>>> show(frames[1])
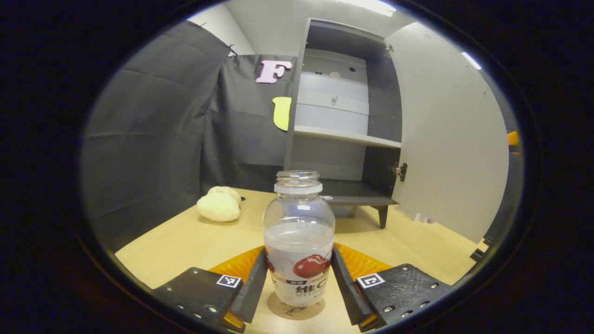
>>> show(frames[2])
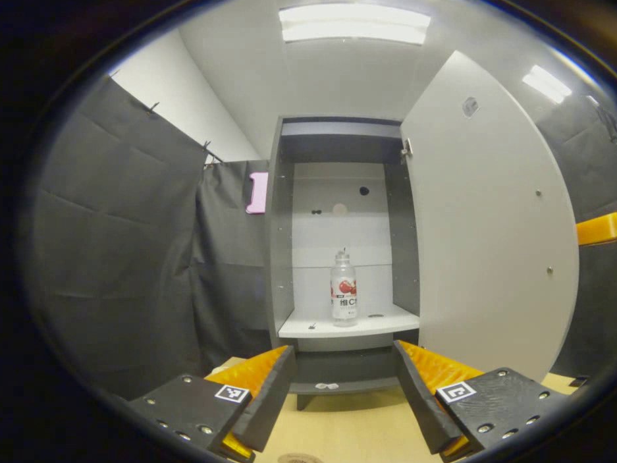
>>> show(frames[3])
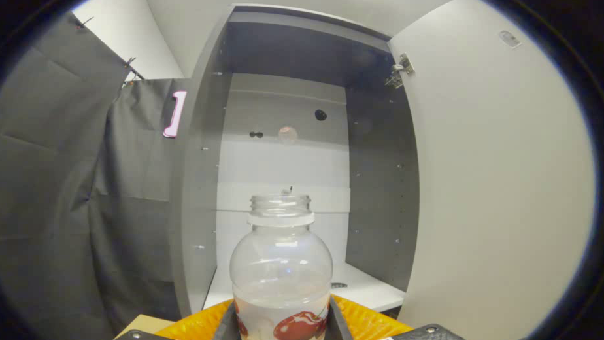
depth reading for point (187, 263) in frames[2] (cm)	116
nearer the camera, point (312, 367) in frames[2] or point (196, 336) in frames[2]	point (312, 367) in frames[2]
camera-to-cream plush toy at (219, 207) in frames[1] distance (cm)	12
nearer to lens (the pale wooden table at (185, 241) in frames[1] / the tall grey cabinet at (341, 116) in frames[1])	pale wooden table
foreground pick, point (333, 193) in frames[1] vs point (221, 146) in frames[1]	point (333, 193) in frames[1]
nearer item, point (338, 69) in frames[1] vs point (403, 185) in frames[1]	point (403, 185) in frames[1]
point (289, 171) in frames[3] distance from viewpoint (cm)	43
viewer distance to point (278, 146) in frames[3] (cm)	43
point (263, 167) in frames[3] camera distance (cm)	41
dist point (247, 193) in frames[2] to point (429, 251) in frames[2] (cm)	133
